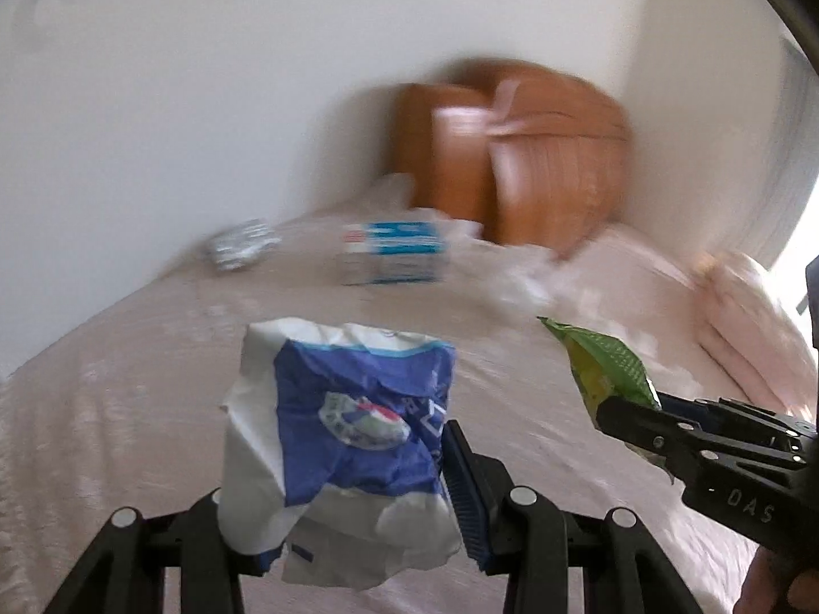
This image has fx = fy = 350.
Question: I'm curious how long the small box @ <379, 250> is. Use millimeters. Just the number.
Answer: 112

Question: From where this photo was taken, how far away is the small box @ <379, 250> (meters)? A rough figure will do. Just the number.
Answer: 0.35

